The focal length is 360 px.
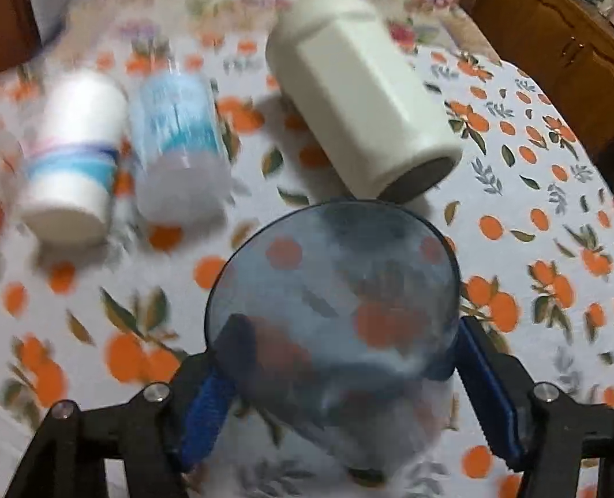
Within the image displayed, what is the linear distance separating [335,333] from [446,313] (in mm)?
30

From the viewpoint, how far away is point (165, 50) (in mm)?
275

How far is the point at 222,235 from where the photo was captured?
0.201m

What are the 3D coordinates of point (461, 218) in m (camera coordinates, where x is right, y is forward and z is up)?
(0.107, 0.230, 0.021)

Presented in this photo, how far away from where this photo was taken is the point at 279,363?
8.8 cm

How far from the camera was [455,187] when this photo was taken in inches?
9.52

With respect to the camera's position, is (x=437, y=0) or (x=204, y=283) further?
(x=437, y=0)

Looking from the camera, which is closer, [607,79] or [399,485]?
[399,485]

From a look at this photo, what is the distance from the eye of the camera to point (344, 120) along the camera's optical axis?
0.589 ft

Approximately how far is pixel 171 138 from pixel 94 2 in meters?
1.122

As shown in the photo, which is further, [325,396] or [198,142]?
[198,142]

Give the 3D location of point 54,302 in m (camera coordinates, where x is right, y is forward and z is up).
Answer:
(-0.149, 0.167, -0.033)

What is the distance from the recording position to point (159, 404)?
7.9 centimetres

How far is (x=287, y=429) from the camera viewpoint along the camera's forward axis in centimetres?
15.7

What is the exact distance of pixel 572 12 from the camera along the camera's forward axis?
0.893m

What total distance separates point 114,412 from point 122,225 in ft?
0.470

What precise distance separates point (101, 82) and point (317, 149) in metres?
0.153
